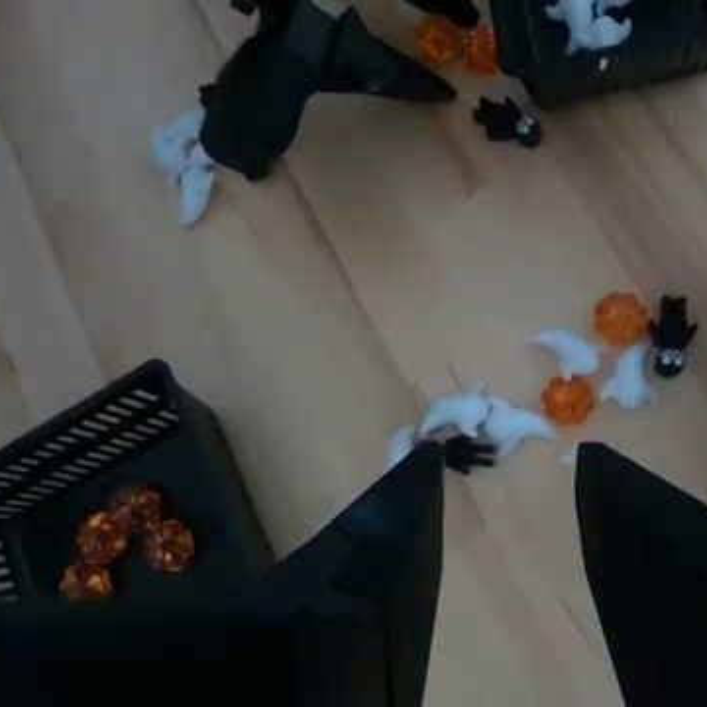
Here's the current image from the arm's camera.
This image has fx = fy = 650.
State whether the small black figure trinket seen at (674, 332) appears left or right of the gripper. Right
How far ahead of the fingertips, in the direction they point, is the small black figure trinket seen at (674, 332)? About 163 millimetres
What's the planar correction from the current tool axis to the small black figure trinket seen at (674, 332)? 85 millimetres right, 31 millimetres down
